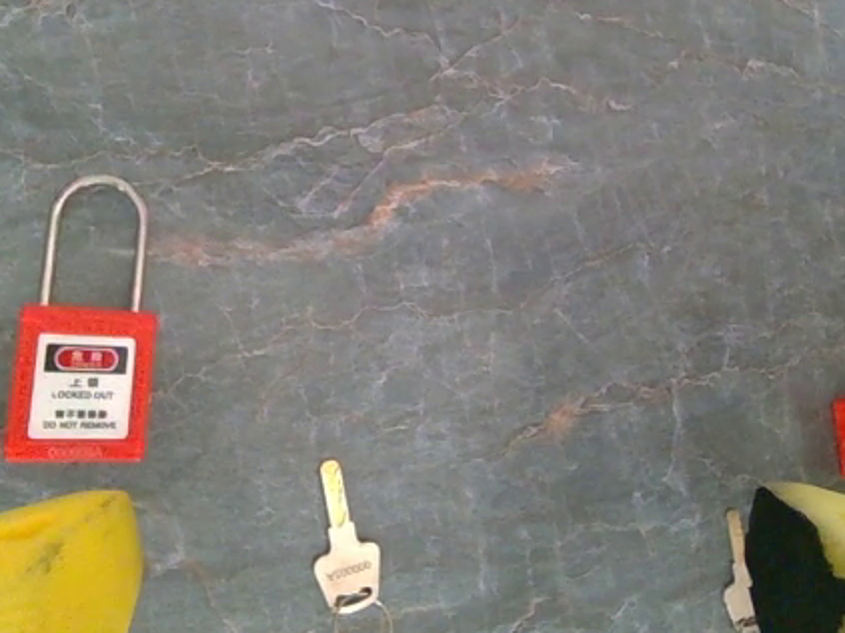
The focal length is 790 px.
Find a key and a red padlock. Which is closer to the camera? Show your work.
Key: at (349, 565), depth: about 27.8 cm
Red padlock: at (83, 359), depth: about 23.3 cm
Comparison: 23.3 < 27.8
Closer to the camera: red padlock
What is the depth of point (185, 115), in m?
0.275
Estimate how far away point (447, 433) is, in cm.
30.3
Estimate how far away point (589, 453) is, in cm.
32.9
